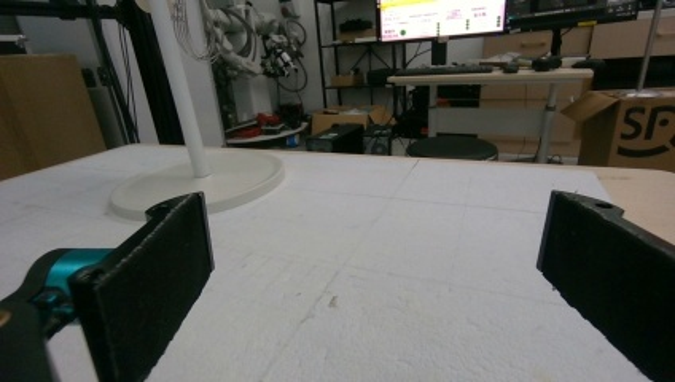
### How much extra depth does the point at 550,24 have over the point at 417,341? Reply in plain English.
by 136 cm

